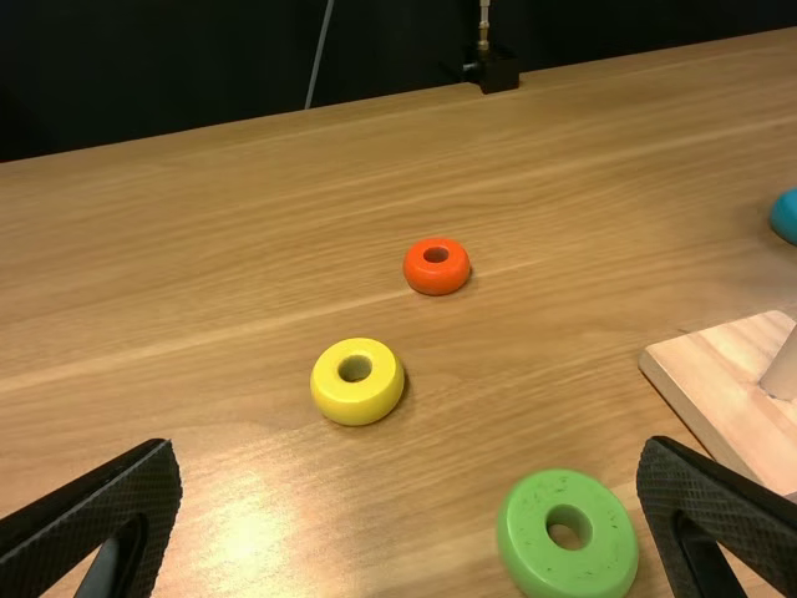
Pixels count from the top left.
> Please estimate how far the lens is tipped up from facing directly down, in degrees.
approx. 48°
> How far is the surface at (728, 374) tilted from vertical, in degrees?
approx. 89°
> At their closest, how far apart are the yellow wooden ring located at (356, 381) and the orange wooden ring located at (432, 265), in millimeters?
approx. 61 millimeters
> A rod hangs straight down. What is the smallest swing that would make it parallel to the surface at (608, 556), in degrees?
approx. 89°
